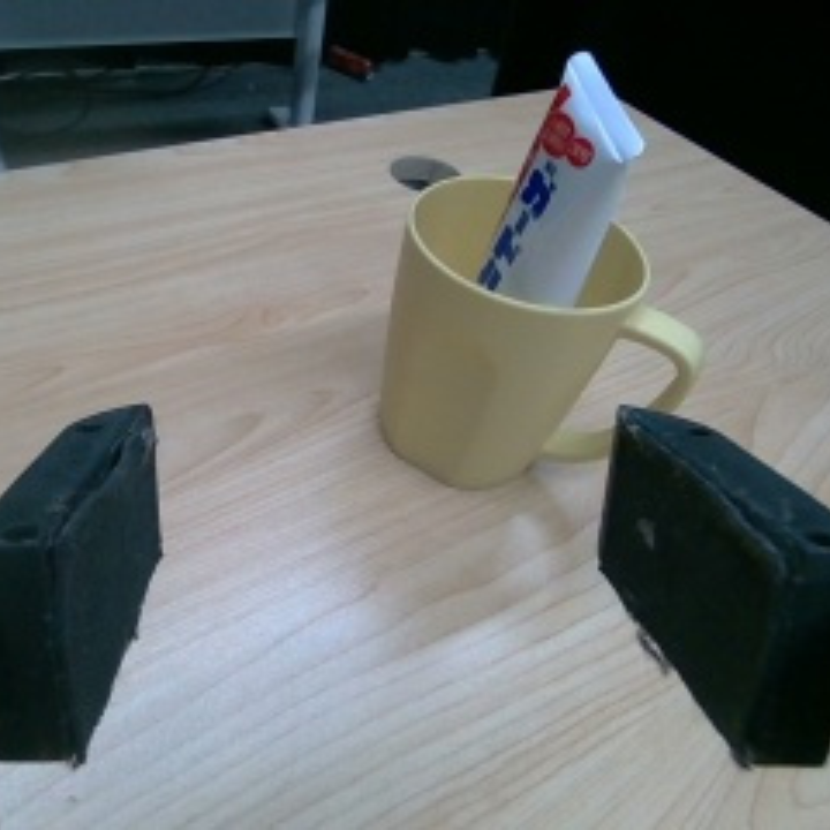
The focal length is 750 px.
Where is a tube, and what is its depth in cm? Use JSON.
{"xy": [568, 171], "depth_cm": 21.6}
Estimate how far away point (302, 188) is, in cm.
46.8
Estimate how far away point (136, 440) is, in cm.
9.2
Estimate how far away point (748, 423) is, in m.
0.367
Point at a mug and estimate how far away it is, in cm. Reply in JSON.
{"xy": [485, 364], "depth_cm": 25.9}
